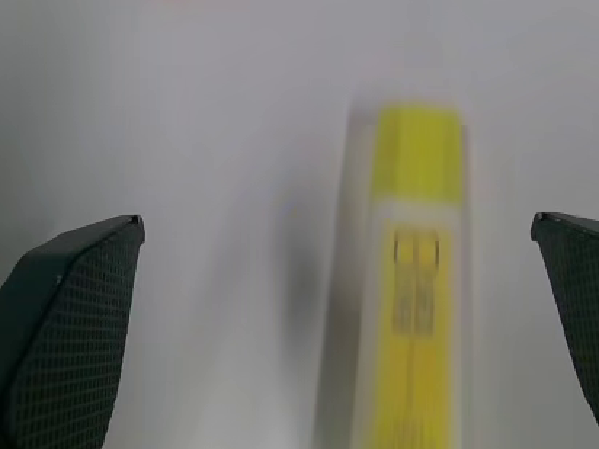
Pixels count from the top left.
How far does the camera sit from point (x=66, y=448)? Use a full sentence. Point (x=66, y=448) lies at roughly 6.8 cm from the camera.
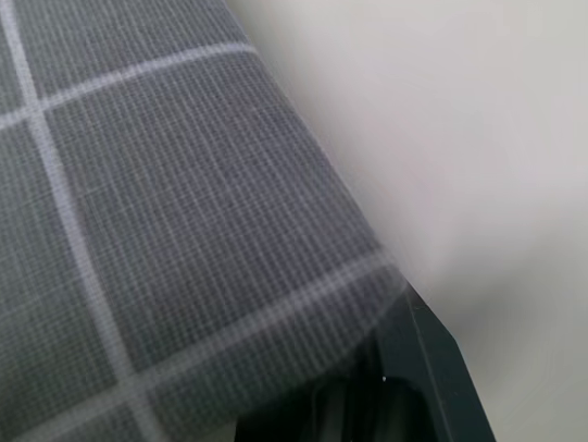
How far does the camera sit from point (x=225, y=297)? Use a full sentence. Point (x=225, y=297) lies at roughly 6.0 cm from the camera.
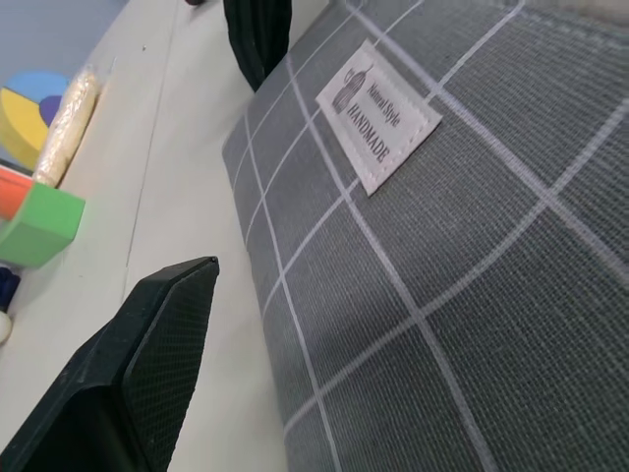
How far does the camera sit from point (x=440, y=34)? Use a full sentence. Point (x=440, y=34) lies at roughly 11.3 cm from the camera.
